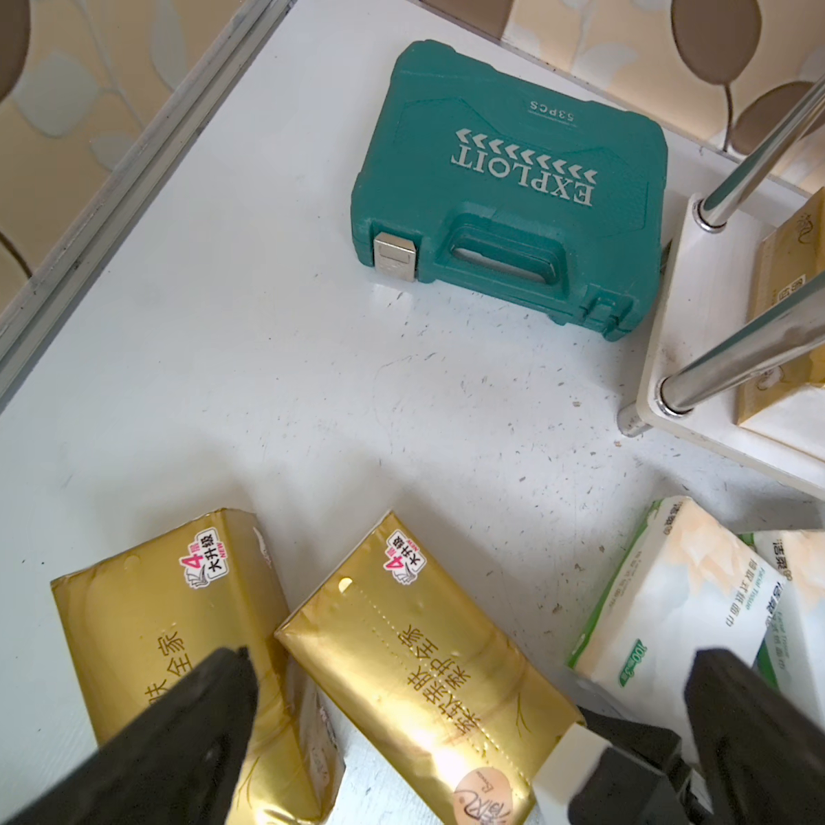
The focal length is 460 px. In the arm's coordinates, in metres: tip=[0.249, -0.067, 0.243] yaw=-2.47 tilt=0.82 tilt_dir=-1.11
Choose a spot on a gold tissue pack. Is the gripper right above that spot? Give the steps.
Gold tissue pack: pixel (422, 672)
Spot straight below the gripper: (405, 615)
Offset right in the picture ≈ 0.010 m
Offset up in the picture ≈ -0.026 m
Picture right, in the arm's axes = (cos(yaw), sin(yaw)) = (cos(-2.47), sin(-2.47)) = (-0.783, -0.622)
Picture up, in the arm's axes = (-sin(yaw), cos(yaw)) = (0.622, -0.783)
Move = offset right × picture right + offset up × picture up = 0.010 × (-0.783, -0.622) + (-0.026) × (0.622, -0.783) = (-0.024, 0.014) m
New position = tip + move = (0.249, -0.067) + (-0.024, 0.014) = (0.225, -0.053) m
Length of the move = √((-0.024)² + 0.014²) = 0.028 m
Lined up (within 0.02 m)? 0.028 ≥ 0.02, so no
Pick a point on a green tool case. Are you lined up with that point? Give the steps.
Green tool case: pixel (509, 181)
Spot straight below the gripper: (405, 615)
Offset right in the picture ≈ 0.069 m
Offset up in the picture ≈ 0.294 m
Picture right, in the arm's axes = (cos(yaw), sin(yaw)) = (cos(-2.47), sin(-2.47)) = (-0.783, -0.622)
Picture up, in the arm's axes = (-sin(yaw), cos(yaw)) = (0.622, -0.783)
Move = offset right × picture right + offset up × picture up = 0.069 × (-0.783, -0.622) + 0.294 × (0.622, -0.783) = (0.129, -0.273) m
New position = tip + move = (0.249, -0.067) + (0.129, -0.273) = (0.378, -0.340) m
Length of the move = √(0.129² + (-0.273)²) = 0.302 m
Lined up (within 0.02 m)? 0.302 ≥ 0.02, so no
